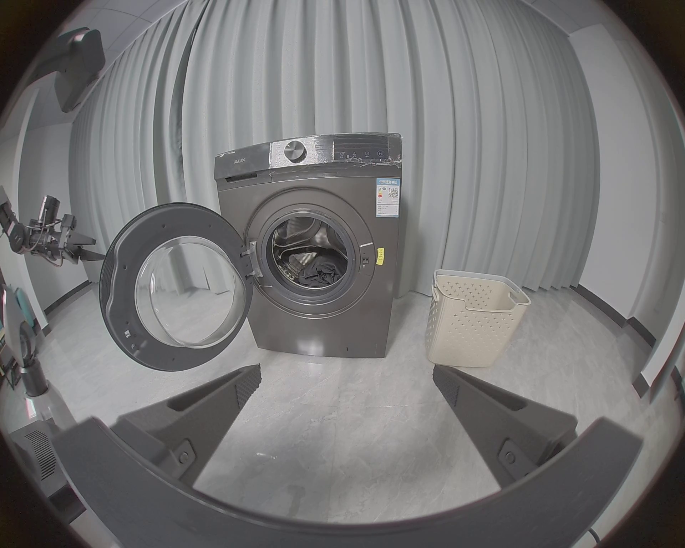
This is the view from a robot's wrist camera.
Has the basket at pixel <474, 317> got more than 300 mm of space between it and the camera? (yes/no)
Yes.
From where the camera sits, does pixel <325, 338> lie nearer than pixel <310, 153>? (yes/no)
No.
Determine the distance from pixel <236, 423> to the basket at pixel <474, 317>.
938 mm.
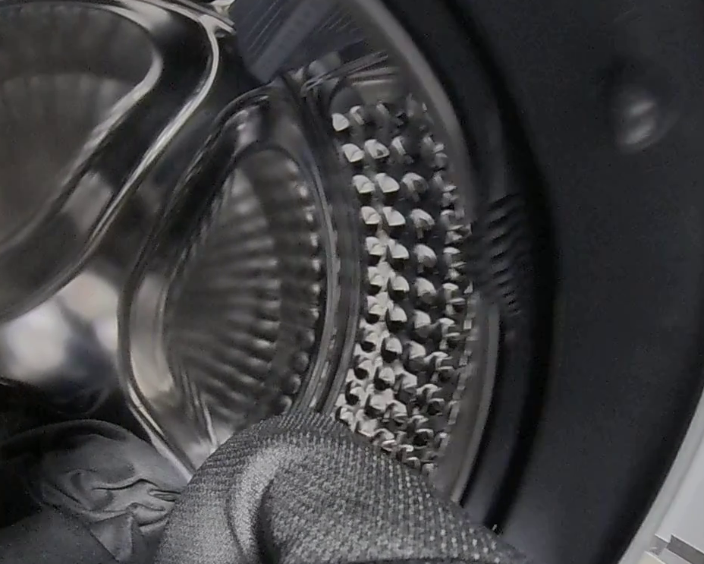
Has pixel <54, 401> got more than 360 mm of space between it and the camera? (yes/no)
No.
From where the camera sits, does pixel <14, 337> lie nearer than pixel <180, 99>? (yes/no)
Yes.
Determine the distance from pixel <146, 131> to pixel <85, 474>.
225 mm.
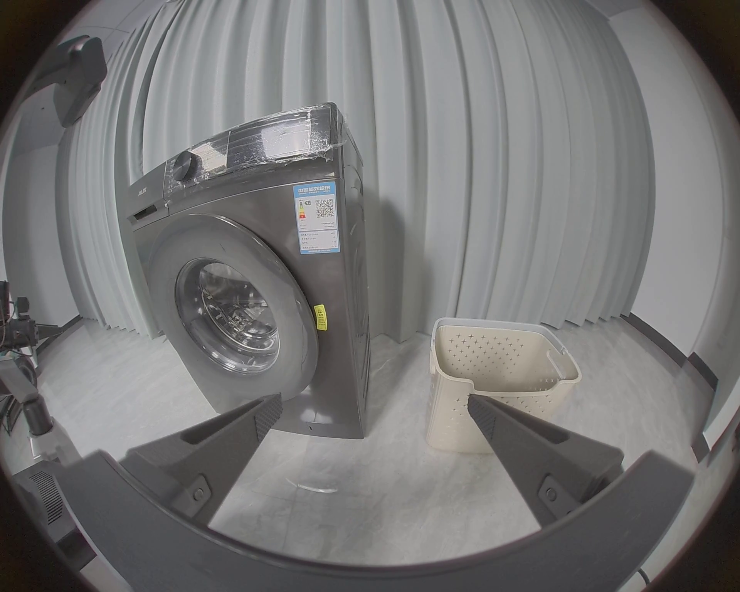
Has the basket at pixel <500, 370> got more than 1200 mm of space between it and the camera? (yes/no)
No.
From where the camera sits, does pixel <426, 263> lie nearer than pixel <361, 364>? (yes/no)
No.
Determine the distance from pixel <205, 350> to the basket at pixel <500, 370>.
947 mm.
